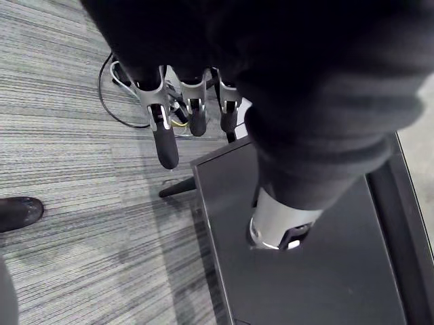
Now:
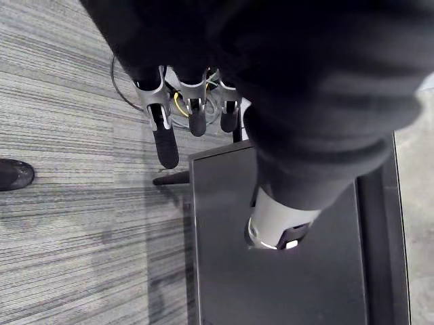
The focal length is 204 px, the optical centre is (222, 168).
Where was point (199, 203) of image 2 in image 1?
[209, 206]
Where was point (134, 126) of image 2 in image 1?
[131, 144]
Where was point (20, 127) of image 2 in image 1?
[21, 164]
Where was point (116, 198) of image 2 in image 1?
[127, 216]
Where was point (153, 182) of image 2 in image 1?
[159, 195]
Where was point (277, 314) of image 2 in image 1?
[306, 298]
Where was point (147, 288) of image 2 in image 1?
[172, 299]
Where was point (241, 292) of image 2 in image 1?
[266, 284]
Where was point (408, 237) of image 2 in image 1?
[421, 198]
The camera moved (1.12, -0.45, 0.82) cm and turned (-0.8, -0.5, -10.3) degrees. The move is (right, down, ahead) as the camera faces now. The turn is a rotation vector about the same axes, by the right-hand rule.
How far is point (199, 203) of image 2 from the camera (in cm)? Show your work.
Same point in image 1: (209, 206)
Lens distortion: small
With the camera's turn undone = (209, 206) rotated by (0.8, 0.5, 10.3) degrees = (204, 200)
Shift in x = 204 − 199 = 5 px, too small to triangulate
Depth ≈ 45.2 cm
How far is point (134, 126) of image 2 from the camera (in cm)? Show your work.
Same point in image 1: (131, 144)
Lens distortion: small
With the camera's turn undone = (131, 144) rotated by (0.8, 0.5, 10.3) degrees = (139, 126)
Shift in x = 139 − 134 = 5 px, too small to triangulate
Depth ≈ 62.4 cm
